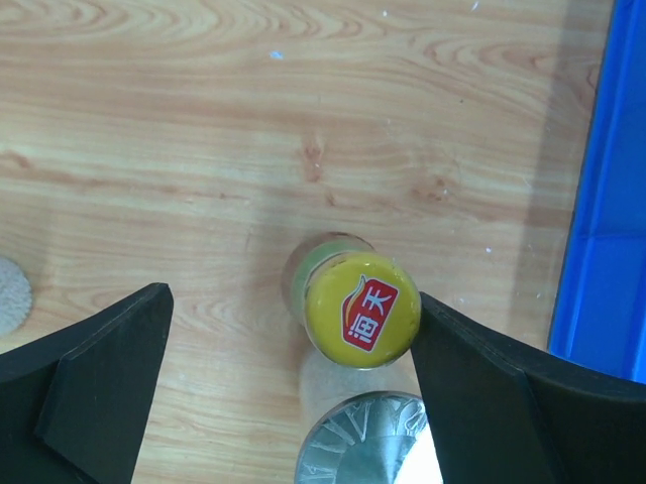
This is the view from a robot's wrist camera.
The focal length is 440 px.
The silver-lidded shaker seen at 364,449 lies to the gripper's right.
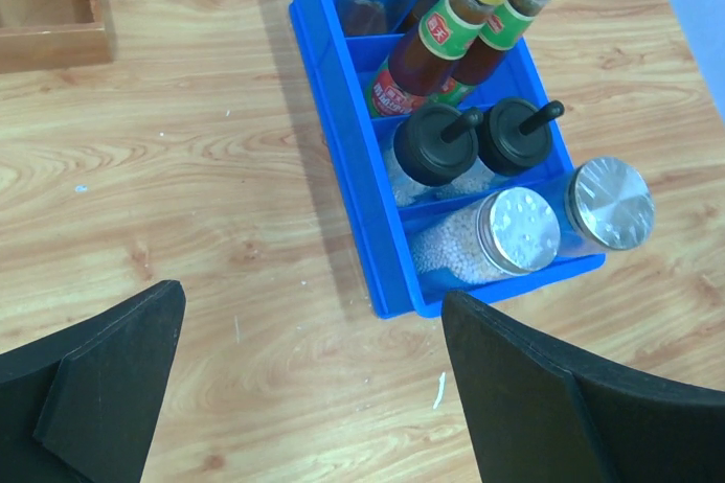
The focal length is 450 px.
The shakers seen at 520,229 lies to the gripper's right.
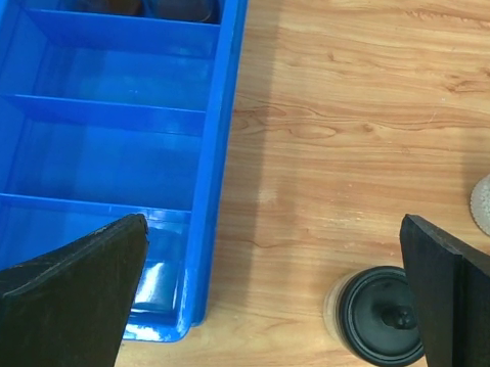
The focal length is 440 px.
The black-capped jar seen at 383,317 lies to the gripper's right.
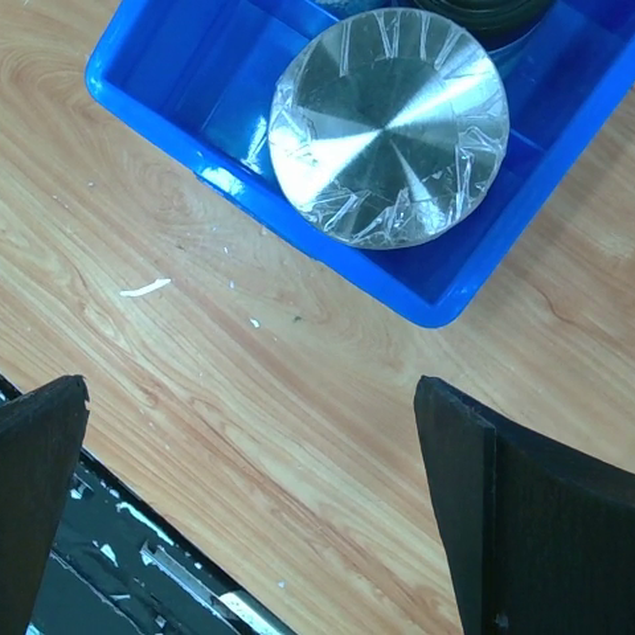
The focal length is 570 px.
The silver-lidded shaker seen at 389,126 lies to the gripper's right.
